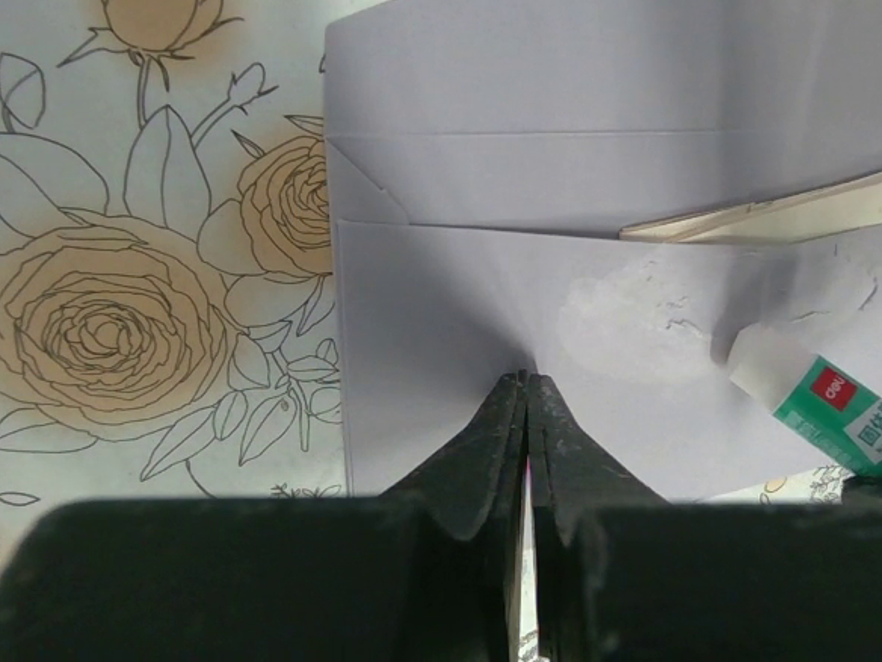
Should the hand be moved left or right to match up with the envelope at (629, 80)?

right

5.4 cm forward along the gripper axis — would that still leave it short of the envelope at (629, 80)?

no

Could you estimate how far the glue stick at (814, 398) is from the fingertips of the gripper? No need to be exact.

0.07 m

